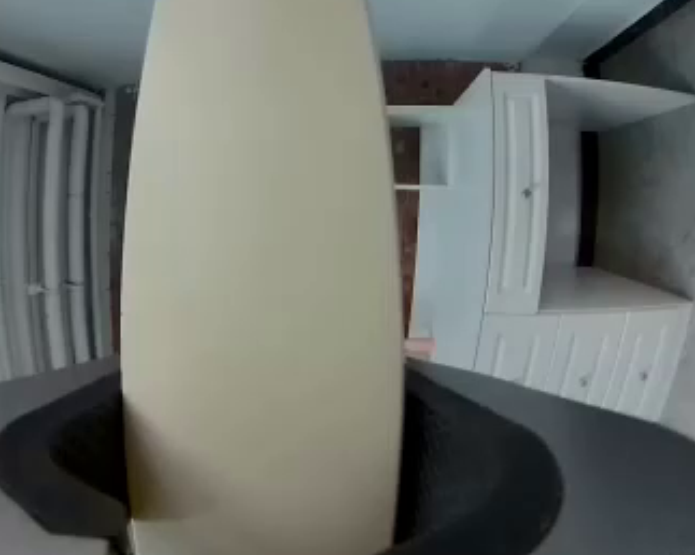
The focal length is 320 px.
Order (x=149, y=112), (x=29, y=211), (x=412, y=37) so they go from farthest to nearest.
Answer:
(x=29, y=211)
(x=412, y=37)
(x=149, y=112)

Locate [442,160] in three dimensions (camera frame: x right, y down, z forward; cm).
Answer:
(39.0, -44.8, 124.8)

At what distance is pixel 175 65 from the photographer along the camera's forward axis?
6.5 centimetres

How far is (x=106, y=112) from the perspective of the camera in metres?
1.48

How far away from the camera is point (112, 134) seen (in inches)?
59.53

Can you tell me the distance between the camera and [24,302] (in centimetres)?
143.0

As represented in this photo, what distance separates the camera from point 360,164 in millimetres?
71

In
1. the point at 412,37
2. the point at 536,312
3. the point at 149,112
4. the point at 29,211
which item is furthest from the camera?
the point at 29,211

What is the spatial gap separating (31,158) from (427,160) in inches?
88.24

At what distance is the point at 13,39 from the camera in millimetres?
682

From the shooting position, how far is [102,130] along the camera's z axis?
1509mm

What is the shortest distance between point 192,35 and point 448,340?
120.0cm

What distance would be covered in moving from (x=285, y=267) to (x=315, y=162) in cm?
2.5

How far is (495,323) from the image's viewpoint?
0.88 meters

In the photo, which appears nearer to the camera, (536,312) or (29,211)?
(536,312)

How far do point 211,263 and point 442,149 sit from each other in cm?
134.2

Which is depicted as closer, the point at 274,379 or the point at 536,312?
the point at 274,379

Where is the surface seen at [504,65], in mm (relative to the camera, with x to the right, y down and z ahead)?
(818, -966, 1348)

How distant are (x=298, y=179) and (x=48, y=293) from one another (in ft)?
6.32

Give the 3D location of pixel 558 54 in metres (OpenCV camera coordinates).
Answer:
(0.964, -0.872, 1.123)

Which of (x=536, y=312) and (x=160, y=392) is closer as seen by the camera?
(x=160, y=392)

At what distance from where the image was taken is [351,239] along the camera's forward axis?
0.07m

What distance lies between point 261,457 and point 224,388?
1.7 centimetres
